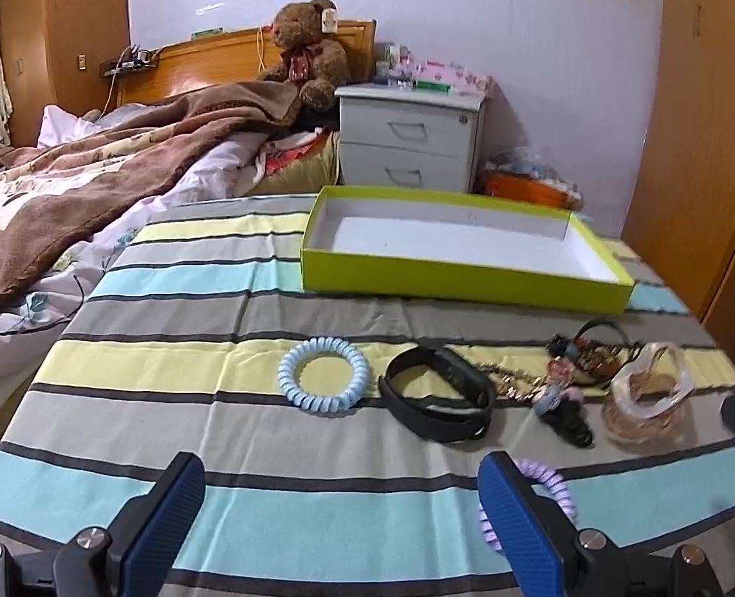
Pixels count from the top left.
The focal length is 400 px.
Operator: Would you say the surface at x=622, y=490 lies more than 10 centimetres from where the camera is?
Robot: yep
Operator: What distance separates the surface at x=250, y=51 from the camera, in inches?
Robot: 56.1 inches
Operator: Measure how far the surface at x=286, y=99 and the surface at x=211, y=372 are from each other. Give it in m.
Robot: 1.151 metres
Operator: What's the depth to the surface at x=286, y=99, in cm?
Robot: 113.4 centimetres
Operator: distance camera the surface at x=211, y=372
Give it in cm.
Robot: 22.3 centimetres
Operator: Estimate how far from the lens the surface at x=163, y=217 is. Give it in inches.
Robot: 16.6 inches
